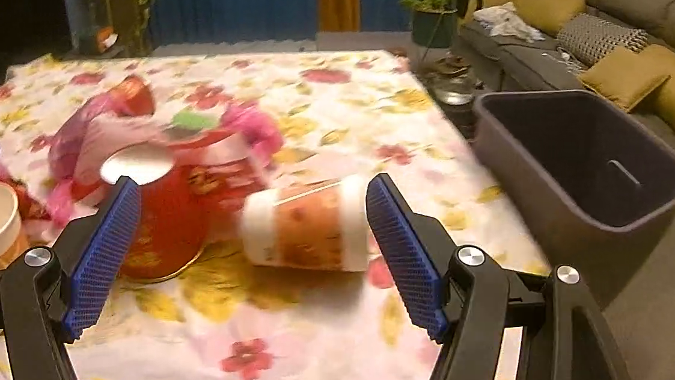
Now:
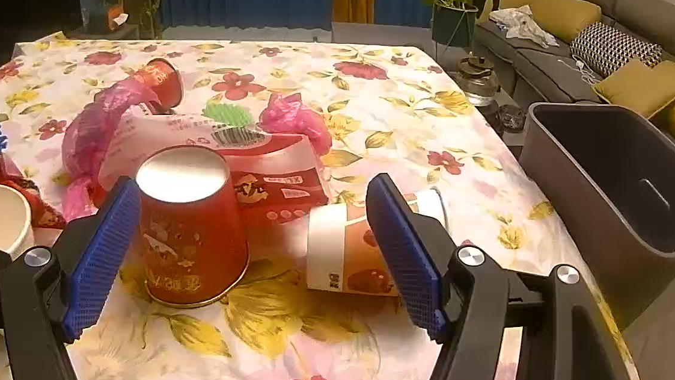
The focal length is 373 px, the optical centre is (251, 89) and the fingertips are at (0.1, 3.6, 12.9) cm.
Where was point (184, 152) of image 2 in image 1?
[139, 148]
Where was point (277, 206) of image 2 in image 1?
[226, 194]
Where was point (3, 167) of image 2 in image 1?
out of view
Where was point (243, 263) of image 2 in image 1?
[199, 244]
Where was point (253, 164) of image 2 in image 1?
[198, 156]
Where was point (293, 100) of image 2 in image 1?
[248, 105]
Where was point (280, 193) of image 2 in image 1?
[227, 182]
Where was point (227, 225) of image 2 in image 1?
[178, 209]
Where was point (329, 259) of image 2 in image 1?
[260, 235]
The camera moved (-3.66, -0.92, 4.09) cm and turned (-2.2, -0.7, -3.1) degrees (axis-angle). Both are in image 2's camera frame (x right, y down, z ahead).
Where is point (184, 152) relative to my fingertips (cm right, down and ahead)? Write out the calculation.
Same point in image 1: (139, 148)
Lens distortion: too large to triangulate
Depth ≈ 20.5 cm
Right of the camera = (x − centre x) × depth / focal length = (184 − 251) × 20.5 / 373 = -3.7 cm
Down from the camera = (y − centre y) × depth / focal length = (152 − 89) × 20.5 / 373 = 3.5 cm
From the fingertips = (right, down, depth) − fingertips = (-3.7, 3.5, 20.5) − (0.1, 3.6, 12.9) = (-3.8, -0.1, 7.6) cm
Would the fingertips close on that exact spot? no
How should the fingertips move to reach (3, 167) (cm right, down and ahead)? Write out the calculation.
Same point in image 1: out of view, so can't triangulate
Depth ≈ 21.9 cm
Right of the camera ≈ -17.7 cm
Down from the camera ≈ 5.6 cm
From the fingertips = (right, down, depth) − fingertips = (-17.7, 5.6, 21.9) − (0.1, 3.6, 12.9) = (-17.8, 2.0, 9.0) cm
Would the fingertips close on that exact spot? no
